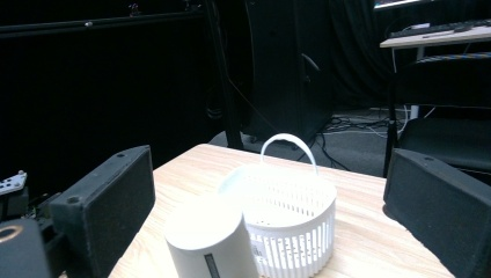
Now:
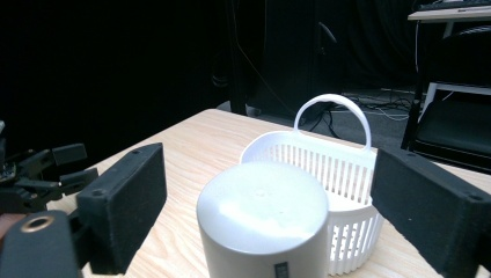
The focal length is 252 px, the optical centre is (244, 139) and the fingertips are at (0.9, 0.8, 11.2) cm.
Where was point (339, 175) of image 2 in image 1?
[295, 196]
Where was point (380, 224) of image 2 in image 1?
[329, 231]
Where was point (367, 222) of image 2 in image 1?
[317, 231]
